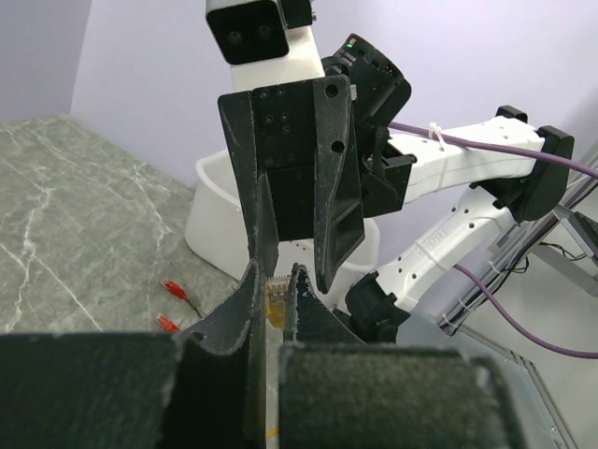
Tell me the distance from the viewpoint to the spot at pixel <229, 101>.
Somewhere near 21.4 centimeters.
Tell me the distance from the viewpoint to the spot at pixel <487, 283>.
Somewhere near 78.1 centimeters.
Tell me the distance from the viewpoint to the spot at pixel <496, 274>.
Somewhere near 76.9 centimeters.
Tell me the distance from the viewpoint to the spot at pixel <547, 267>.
Somewhere near 79.6 centimeters.
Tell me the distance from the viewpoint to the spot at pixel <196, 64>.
Somewhere near 74.1 centimeters.
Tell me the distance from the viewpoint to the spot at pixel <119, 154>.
Somewhere near 78.7 centimeters.
